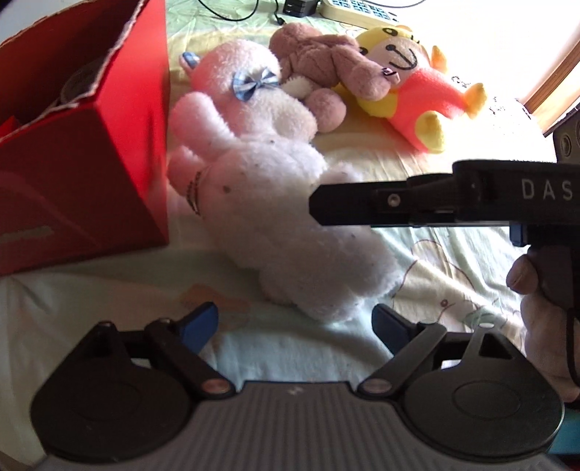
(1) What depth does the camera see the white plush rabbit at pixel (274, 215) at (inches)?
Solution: 5 inches.
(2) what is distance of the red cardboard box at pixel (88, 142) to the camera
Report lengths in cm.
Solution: 8 centimetres.
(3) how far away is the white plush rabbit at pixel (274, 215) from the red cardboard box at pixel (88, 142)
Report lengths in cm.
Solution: 9 centimetres.
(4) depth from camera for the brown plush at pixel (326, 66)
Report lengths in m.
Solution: 0.22 metres.
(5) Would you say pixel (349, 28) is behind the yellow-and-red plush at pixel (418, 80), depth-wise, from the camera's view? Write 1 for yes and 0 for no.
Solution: 1
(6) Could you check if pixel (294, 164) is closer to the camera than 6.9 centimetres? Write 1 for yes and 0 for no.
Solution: 0
